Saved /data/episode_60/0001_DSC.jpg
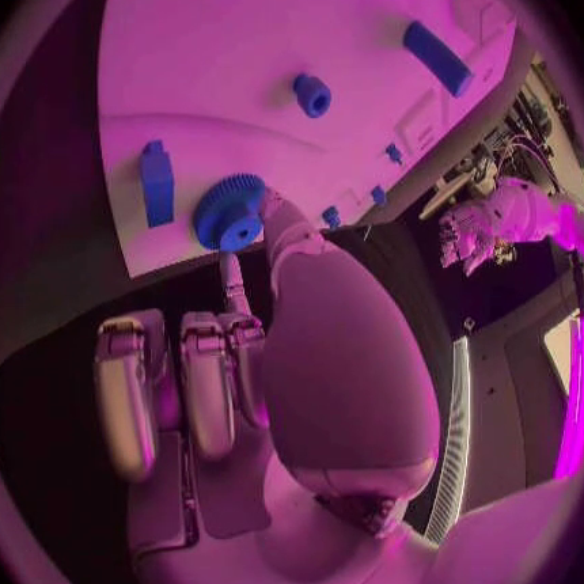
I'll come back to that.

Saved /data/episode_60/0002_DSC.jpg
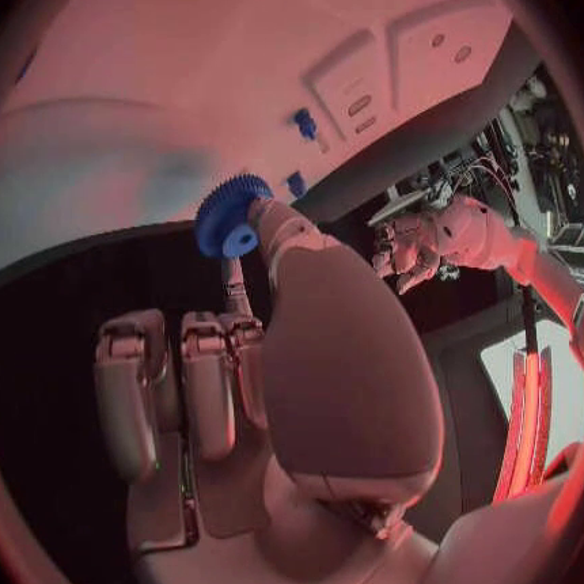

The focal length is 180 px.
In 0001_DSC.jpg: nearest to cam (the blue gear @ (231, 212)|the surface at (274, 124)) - the surface at (274, 124)
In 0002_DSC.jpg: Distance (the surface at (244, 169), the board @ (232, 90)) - 0.078 m
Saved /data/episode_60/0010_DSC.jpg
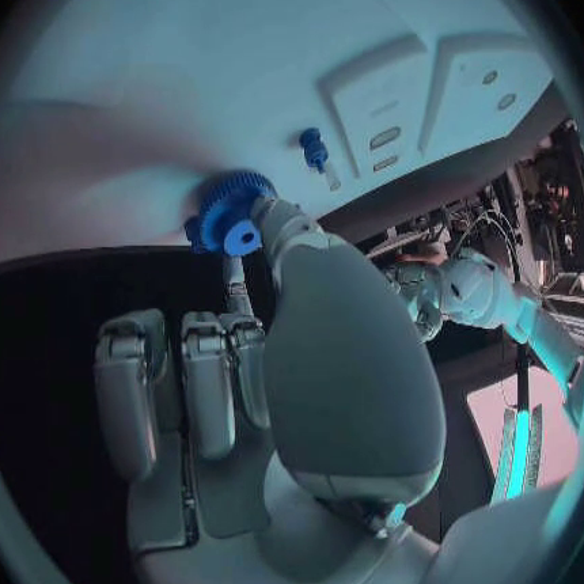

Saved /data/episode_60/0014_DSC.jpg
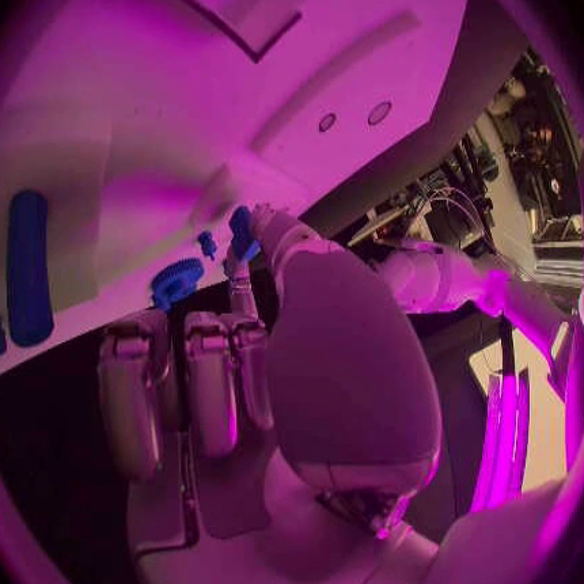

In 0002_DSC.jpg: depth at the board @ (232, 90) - 0.080 m
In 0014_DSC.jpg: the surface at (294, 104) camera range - 0.077 m
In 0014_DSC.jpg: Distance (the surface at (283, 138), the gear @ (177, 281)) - 0.160 m
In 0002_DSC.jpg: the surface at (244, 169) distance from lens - 0.157 m
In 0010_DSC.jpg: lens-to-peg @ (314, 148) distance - 0.095 m
